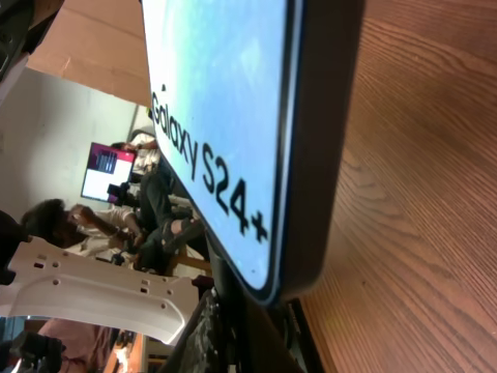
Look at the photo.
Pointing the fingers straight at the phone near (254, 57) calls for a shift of 0 centimetres to the right and 7 centimetres up.
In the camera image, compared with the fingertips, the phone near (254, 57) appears higher.
